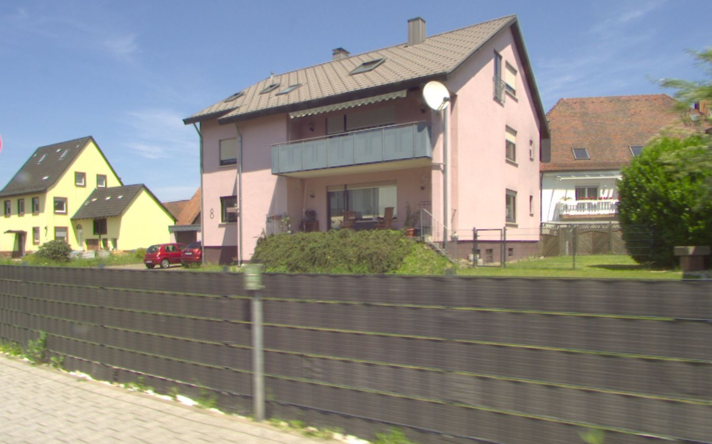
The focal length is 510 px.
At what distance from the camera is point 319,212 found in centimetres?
2234

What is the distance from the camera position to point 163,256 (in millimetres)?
29305

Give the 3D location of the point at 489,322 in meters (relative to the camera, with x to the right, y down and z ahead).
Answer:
(0.83, 0.60, 3.18)

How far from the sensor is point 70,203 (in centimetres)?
5068

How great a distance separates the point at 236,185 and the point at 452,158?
463 inches

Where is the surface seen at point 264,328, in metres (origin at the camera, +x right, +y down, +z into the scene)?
(-0.73, 0.82, 4.01)

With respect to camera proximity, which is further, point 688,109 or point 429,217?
point 429,217

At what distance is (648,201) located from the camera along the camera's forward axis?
1464cm

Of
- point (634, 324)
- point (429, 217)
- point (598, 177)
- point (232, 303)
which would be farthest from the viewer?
point (598, 177)

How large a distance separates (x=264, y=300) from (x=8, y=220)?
61013 millimetres

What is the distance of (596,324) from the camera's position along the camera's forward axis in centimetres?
288

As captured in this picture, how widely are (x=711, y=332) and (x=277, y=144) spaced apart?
772 inches

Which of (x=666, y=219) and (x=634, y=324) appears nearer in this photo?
(x=634, y=324)

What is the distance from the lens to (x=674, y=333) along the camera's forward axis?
268cm

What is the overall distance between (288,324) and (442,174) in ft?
47.8

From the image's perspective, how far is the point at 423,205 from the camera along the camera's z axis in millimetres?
19643

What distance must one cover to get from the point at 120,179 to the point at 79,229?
723 cm

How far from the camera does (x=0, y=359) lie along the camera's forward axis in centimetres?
630

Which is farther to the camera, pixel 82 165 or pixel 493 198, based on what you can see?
pixel 82 165

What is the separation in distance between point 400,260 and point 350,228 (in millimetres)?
5311

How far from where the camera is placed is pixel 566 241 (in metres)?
33.0

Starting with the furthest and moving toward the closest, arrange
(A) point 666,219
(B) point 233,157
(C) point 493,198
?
(B) point 233,157 > (C) point 493,198 > (A) point 666,219

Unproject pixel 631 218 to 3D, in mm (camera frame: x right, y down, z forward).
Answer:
(7996, -63, 15138)
